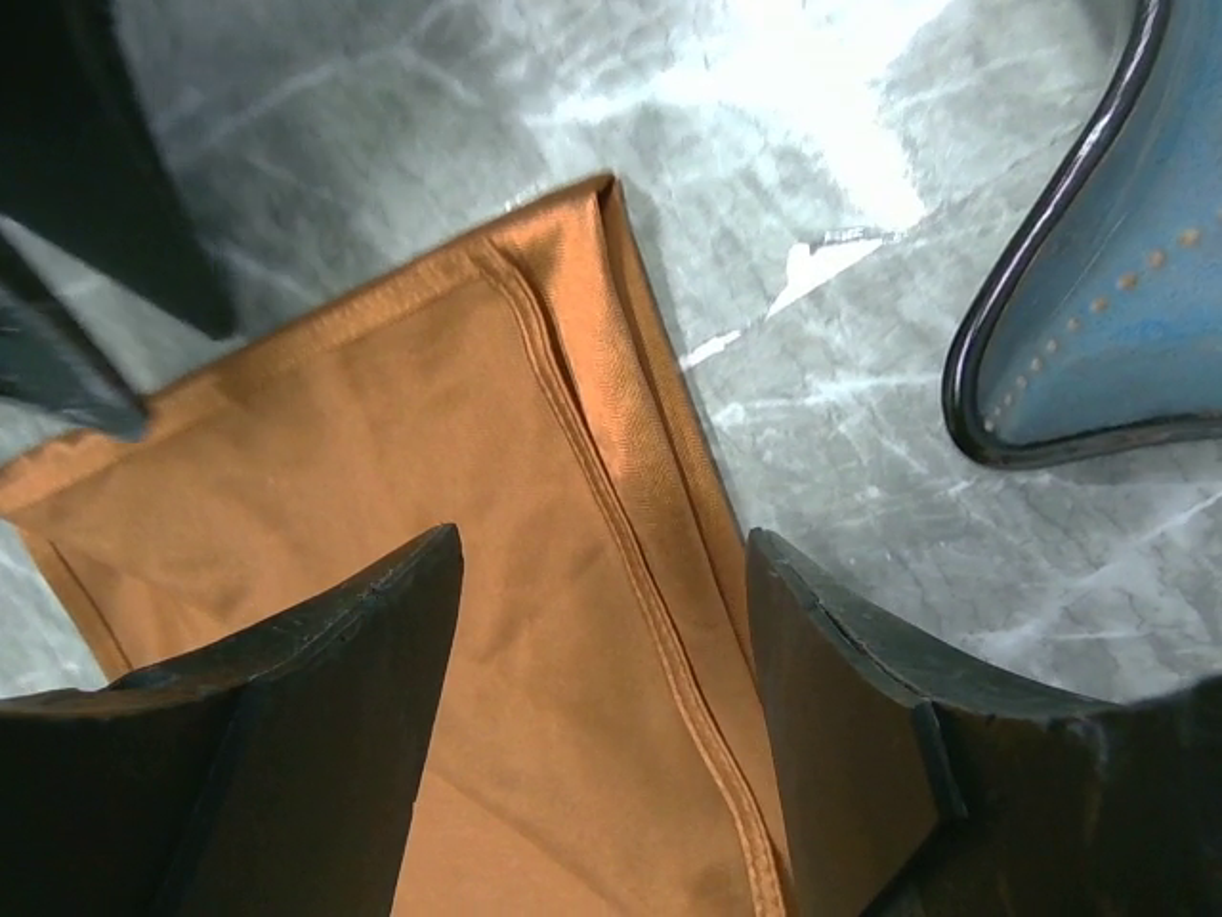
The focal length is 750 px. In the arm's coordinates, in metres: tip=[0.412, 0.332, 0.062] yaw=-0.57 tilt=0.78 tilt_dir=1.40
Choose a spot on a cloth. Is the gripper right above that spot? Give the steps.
Cloth: at (489, 390)
Going straight down, the gripper lands at: (660, 506)
Offset right in the picture ≈ -0.051 m
Offset up in the picture ≈ 0.027 m
Picture right, in the arm's axes = (cos(yaw), sin(yaw)) = (cos(-0.57), sin(-0.57)) = (0.842, -0.540)
Picture up, in the arm's axes = (-sin(yaw), cos(yaw)) = (0.540, 0.842)
Move = offset right × picture right + offset up × picture up = -0.051 × (0.842, -0.540) + 0.027 × (0.540, 0.842) = (-0.028, 0.050) m
New position = tip + move = (0.412, 0.332) + (-0.028, 0.050) = (0.384, 0.382) m
Length of the move = √((-0.028)² + 0.050²) = 0.057 m
Lined up (within 0.02 m)? 0.057 ≥ 0.02, so no
